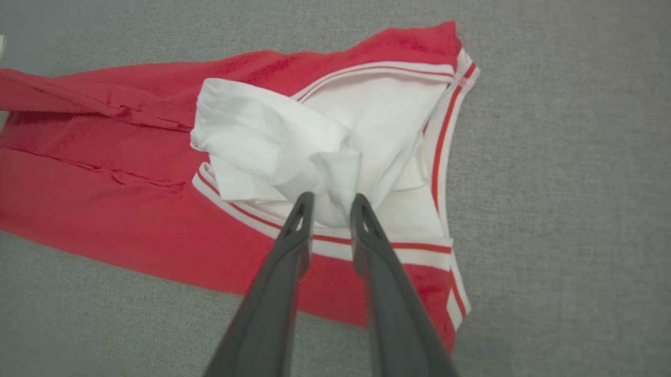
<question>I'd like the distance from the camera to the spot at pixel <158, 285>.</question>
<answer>Depth: 172 mm.</answer>
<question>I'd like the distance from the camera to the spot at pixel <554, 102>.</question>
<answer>Depth: 151 mm.</answer>
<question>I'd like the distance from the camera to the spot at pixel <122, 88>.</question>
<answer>Depth: 179 mm.</answer>
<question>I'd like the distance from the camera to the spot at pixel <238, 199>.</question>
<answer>Depth: 133 mm.</answer>
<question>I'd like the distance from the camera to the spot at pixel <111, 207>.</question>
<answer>Depth: 179 mm.</answer>
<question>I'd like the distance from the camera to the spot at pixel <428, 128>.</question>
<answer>Depth: 152 mm.</answer>
